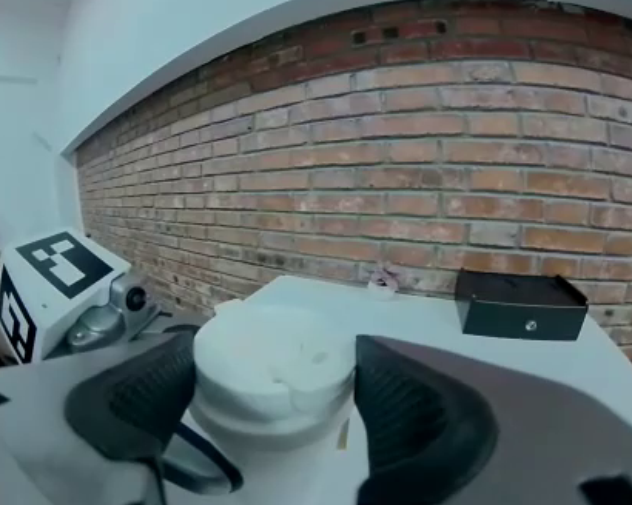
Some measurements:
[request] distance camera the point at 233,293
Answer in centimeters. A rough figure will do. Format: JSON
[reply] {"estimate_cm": 79}
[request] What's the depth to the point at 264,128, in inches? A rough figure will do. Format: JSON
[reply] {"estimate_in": 23}
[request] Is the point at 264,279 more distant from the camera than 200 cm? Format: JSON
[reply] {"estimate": false}
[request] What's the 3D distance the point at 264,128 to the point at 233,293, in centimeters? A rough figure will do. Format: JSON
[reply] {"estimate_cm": 56}
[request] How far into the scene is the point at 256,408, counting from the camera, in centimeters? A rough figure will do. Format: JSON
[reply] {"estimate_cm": 8}
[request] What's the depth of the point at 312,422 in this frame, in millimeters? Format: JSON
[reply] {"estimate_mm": 84}
